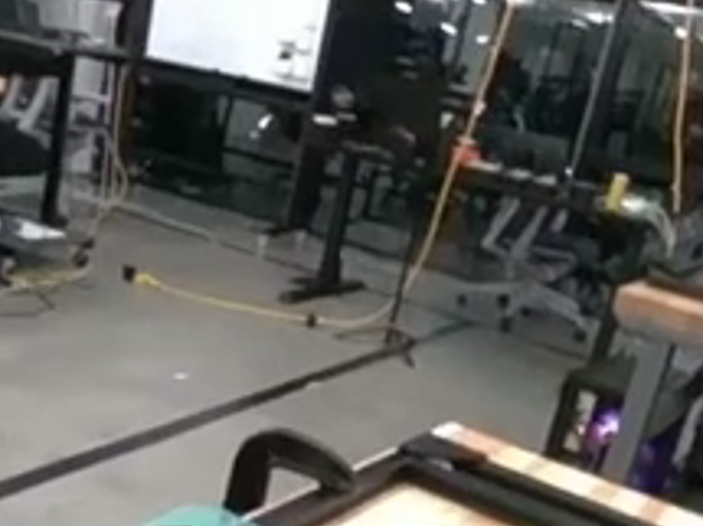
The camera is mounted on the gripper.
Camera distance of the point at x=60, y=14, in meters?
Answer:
approx. 3.860 m
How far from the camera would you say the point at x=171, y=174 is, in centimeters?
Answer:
approx. 529.6 cm
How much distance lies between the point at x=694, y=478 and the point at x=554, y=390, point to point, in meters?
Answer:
approx. 1.226 m
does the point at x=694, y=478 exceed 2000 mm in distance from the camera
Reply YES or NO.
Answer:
YES
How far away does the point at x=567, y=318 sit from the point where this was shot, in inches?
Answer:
approx. 183.7 in
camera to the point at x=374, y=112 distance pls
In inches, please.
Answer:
approx. 159.5 in
